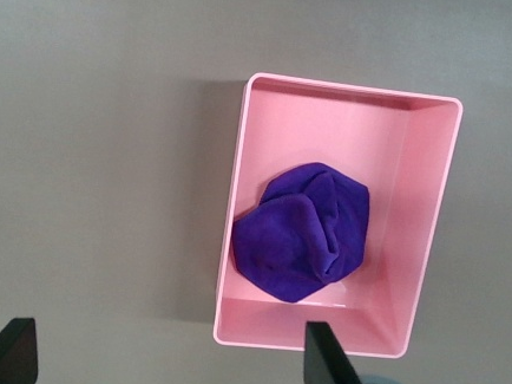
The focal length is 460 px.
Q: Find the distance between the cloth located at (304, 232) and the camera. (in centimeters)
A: 58.1cm
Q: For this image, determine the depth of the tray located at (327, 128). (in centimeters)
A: 59.5cm
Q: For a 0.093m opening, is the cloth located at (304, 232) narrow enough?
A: nope
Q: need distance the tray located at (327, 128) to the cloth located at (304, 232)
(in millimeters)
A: 138mm
